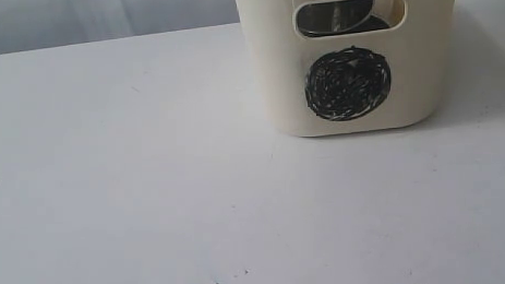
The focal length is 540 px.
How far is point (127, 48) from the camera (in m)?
0.663
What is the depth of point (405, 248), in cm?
32.9
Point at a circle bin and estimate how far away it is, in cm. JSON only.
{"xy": [267, 66], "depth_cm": 38.5}
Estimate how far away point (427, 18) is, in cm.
36.0
